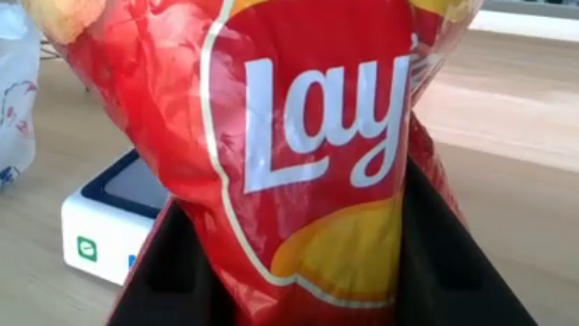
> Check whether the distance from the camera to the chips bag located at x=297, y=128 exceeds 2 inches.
yes
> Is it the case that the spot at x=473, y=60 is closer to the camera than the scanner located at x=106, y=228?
no
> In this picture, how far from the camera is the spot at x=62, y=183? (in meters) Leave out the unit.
0.411
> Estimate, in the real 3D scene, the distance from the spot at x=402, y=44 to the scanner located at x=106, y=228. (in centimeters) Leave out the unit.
23.8
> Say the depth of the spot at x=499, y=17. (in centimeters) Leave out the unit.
40.2
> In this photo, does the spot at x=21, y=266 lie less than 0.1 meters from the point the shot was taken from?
no
